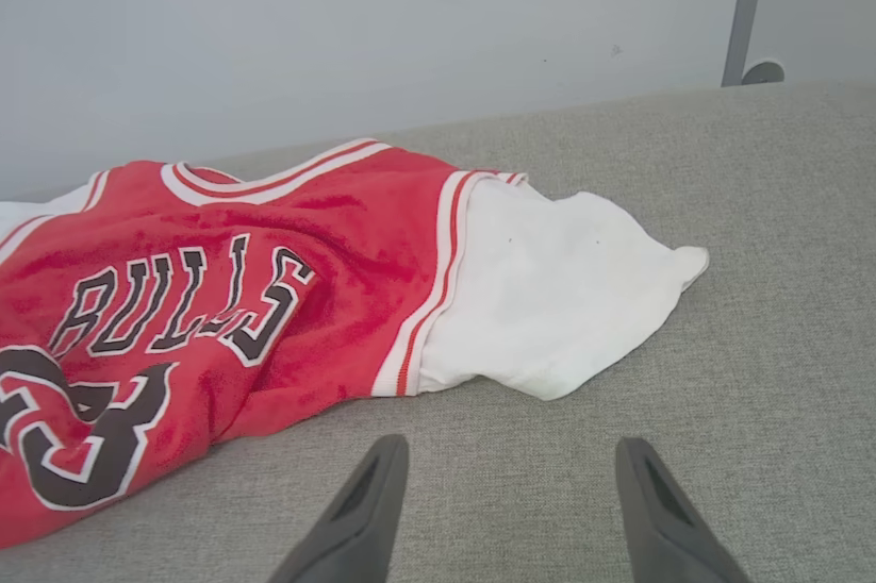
Can you tell whether the white sleeve located at 568,288 is broader than 2.2 inches? True or false?
True
